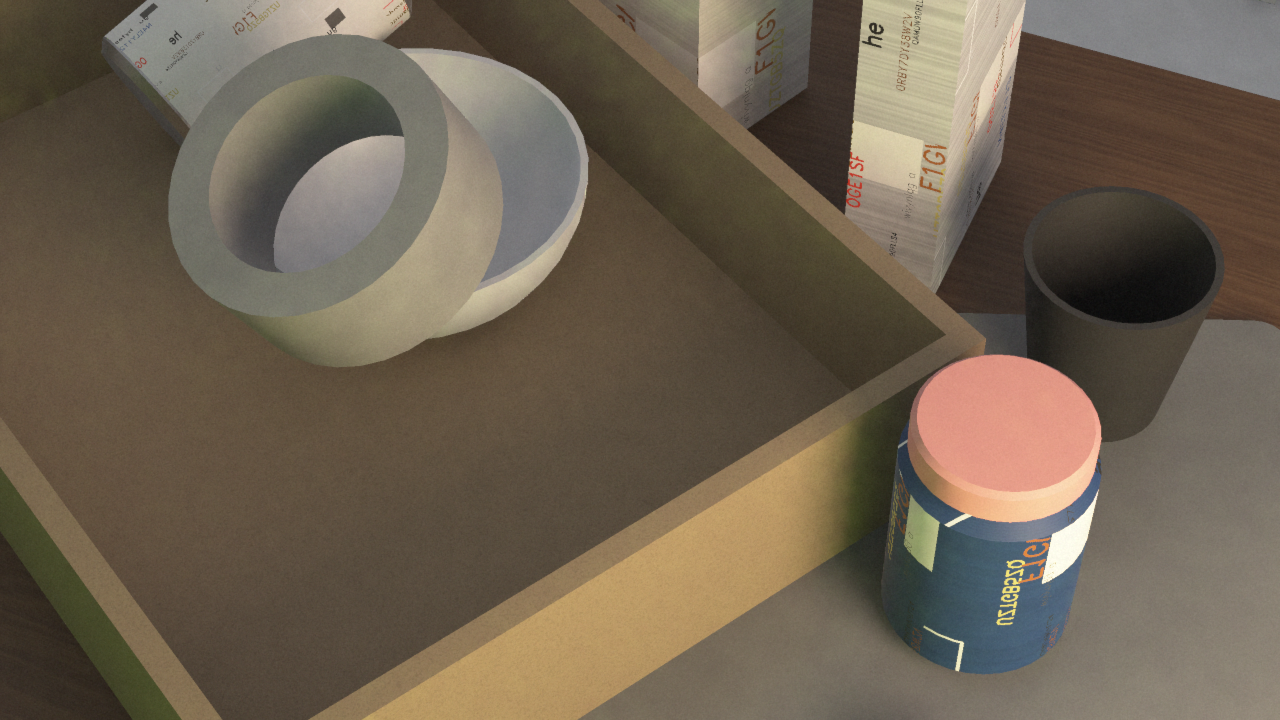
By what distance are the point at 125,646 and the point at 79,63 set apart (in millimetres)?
352

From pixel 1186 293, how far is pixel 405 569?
0.304 metres

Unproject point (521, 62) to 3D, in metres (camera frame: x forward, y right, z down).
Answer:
(0.972, -0.051, -0.128)

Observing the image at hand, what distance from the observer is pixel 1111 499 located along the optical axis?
0.833 m

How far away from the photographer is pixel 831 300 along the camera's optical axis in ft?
2.769

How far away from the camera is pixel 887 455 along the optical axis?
2.606ft

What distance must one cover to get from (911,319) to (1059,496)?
0.113 m

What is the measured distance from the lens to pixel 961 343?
0.784m

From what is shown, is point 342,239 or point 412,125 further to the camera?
point 342,239

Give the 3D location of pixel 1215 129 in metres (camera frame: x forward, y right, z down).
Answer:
(0.968, 0.247, -0.099)

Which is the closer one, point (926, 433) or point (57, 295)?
point (926, 433)

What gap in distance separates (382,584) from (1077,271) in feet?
0.938

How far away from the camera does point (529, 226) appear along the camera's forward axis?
908 millimetres

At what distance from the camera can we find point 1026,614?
752 mm

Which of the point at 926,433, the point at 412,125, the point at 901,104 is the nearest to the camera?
the point at 926,433

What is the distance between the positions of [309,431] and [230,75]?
0.490ft

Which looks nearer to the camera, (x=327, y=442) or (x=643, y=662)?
(x=643, y=662)

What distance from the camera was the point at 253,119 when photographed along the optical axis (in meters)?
0.808

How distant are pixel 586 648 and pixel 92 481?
0.214 meters

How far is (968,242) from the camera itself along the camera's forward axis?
0.925m

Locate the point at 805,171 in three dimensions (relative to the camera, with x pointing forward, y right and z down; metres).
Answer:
(0.953, 0.070, -0.080)

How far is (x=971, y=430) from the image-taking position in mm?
724

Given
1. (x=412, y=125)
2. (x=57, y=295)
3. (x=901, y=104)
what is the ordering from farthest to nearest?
(x=57, y=295), (x=901, y=104), (x=412, y=125)
